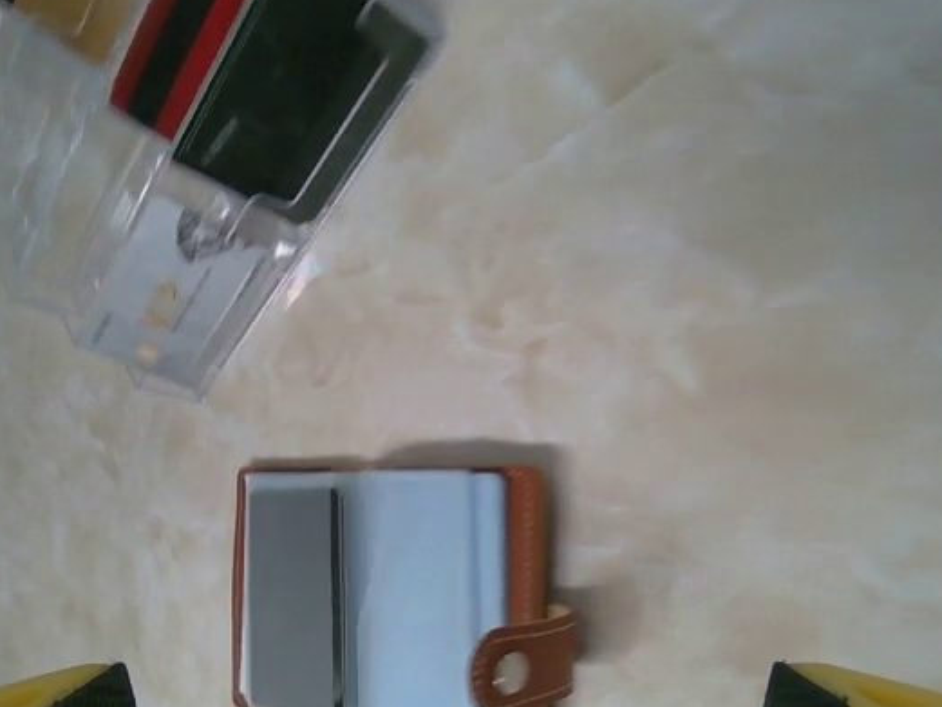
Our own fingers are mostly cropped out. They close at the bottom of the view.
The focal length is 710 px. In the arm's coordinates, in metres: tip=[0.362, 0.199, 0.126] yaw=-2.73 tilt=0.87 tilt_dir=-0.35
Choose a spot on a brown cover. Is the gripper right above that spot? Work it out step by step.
Brown cover: at (541, 631)
Spot straight below the gripper: (744, 604)
Gap right in the picture ≈ -0.041 m
Gap up in the picture ≈ -0.007 m
Picture right, in the arm's axes = (cos(yaw), sin(yaw)) = (cos(-2.73), sin(-2.73)) = (-0.916, -0.400)
Picture up, in the arm's axes = (-sin(yaw), cos(yaw)) = (0.400, -0.916)
Move = gap right × picture right + gap up × picture up = -0.041 × (-0.916, -0.400) + (-0.007) × (0.400, -0.916) = (0.035, 0.023) m
New position = tip + move = (0.362, 0.199) + (0.035, 0.023) = (0.397, 0.222) m
Distance to move = √(0.035² + 0.023²) = 0.042 m
Lined up (within 0.02 m)? 0.042 ≥ 0.02, so no
